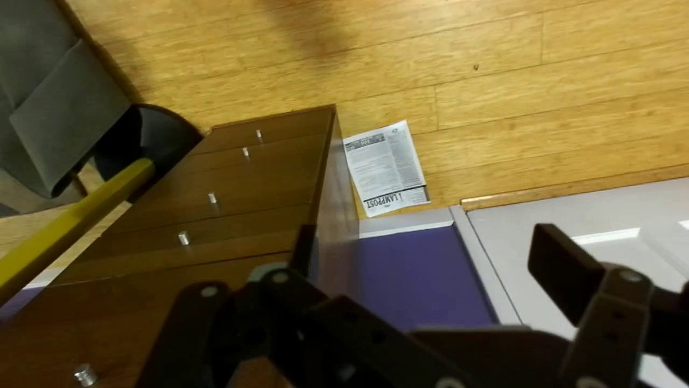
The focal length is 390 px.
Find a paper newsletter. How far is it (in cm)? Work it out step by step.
Pixel: (386, 168)
Edges: (373, 130), (397, 209)
Span in pixels = √((397 - 373)² + (209 - 130)²) = 83 px
True span ≈ 27.9 cm
Distance from the camera = focal length × true span / span in pixels = 390 × 27.9 / 83 = 131.1 cm
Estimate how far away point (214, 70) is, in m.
1.124
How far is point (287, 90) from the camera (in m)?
1.152
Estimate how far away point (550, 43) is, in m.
1.089
